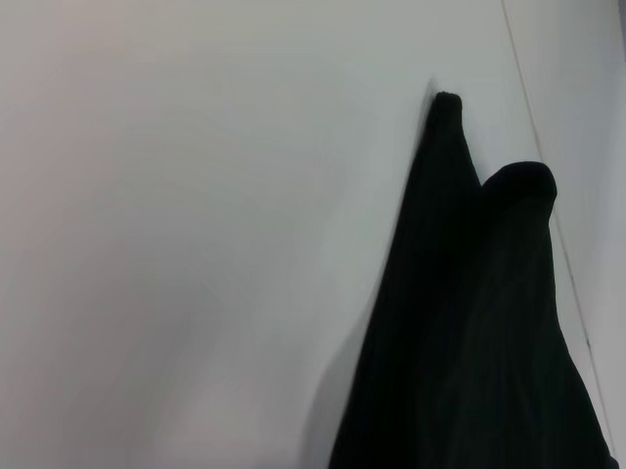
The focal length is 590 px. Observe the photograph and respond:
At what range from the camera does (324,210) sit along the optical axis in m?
0.234

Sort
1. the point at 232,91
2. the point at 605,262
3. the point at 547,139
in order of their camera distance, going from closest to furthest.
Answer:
the point at 232,91
the point at 547,139
the point at 605,262

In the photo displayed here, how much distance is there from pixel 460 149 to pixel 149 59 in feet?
0.662

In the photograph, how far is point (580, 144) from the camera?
2.035 ft

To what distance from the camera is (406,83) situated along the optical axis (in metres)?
0.284

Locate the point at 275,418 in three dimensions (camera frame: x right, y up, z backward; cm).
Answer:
(-1.1, -6.4, -21.0)

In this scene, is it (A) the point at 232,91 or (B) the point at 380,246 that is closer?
(A) the point at 232,91

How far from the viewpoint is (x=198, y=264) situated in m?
0.179

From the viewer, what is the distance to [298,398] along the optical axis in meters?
0.222

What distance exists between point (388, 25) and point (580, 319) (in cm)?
44.4

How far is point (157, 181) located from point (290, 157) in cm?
6.1

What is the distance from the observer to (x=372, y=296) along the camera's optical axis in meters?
0.266

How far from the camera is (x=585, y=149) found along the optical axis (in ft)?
2.128

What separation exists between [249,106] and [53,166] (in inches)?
2.90

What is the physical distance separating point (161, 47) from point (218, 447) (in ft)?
0.393

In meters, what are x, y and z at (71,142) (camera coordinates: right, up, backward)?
(-0.056, 0.023, -0.144)

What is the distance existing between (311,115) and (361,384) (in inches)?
4.60

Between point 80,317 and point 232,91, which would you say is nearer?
point 80,317

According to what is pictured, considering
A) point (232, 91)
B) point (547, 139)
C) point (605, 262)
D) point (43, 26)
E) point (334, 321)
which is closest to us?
point (43, 26)

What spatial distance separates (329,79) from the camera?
234mm

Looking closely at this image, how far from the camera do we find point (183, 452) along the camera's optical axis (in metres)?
0.173

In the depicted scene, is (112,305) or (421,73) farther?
(421,73)

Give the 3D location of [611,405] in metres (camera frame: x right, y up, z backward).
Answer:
(0.391, -0.216, -0.770)
